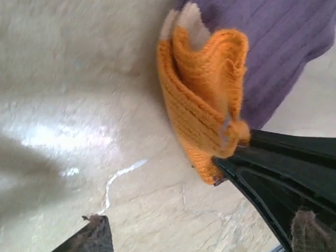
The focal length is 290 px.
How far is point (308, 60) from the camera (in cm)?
19.3
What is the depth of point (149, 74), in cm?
10.9
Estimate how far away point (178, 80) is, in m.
0.104
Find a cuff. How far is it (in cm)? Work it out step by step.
Position in the image: (204, 111)
Edges: (162, 94), (242, 93)
Size in pixels = √((242 - 162)² + (94 - 93)²) = 80 px
Physical size ≈ 3.1 cm
Distance from the camera = focal length × physical size / size in pixels = 290 × 3.1 / 80 = 11.2 cm
